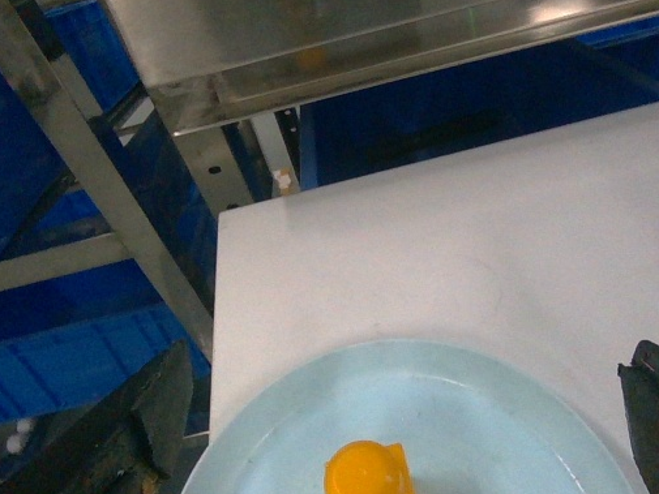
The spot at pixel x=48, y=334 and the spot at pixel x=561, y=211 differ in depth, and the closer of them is the spot at pixel x=561, y=211.
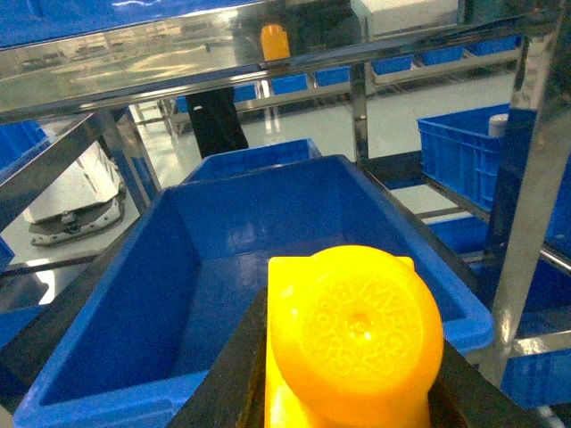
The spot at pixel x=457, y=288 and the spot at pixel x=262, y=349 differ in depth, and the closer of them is the spot at pixel x=262, y=349.
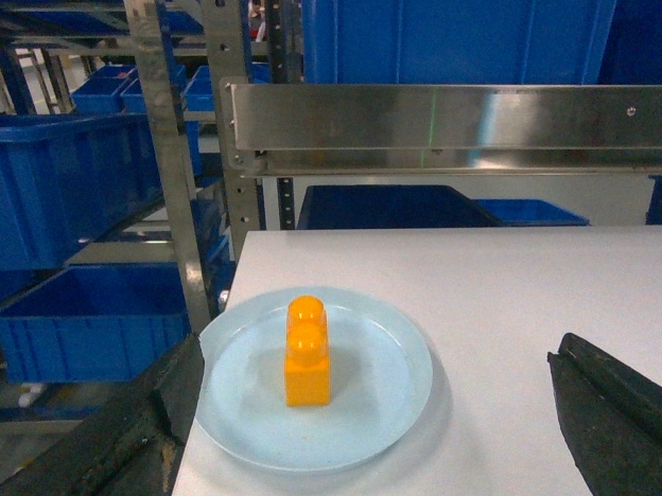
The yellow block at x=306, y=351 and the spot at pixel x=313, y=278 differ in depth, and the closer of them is the yellow block at x=306, y=351.
